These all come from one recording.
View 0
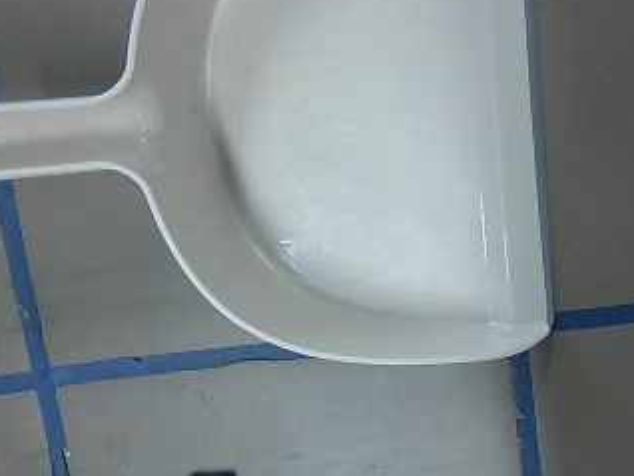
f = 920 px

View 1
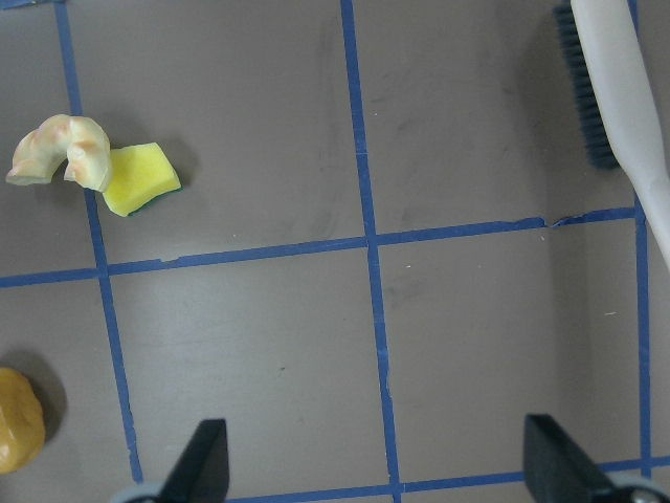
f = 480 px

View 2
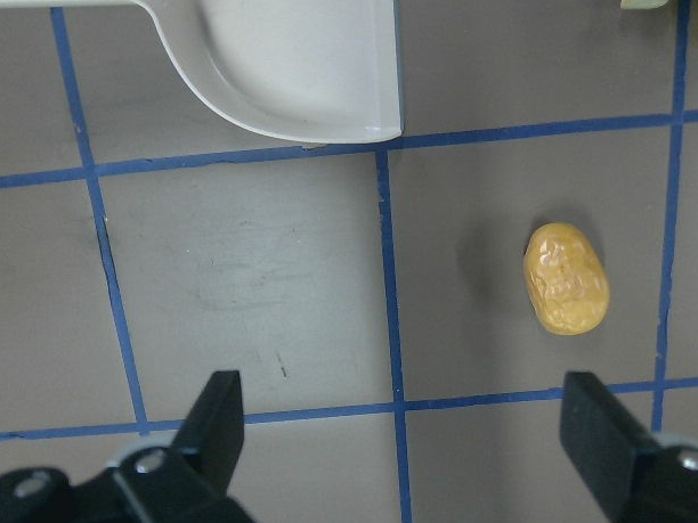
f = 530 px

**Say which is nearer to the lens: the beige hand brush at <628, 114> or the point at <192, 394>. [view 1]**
Should be the beige hand brush at <628, 114>.

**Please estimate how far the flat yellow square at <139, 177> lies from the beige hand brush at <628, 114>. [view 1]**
About 389 mm.

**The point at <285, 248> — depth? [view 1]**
The depth is 435 mm.

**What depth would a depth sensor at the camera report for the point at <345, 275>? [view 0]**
Close to 444 mm.

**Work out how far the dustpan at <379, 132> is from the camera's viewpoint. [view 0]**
It's roughly 439 mm from the lens.

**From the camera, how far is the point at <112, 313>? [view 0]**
Estimated at 463 mm.

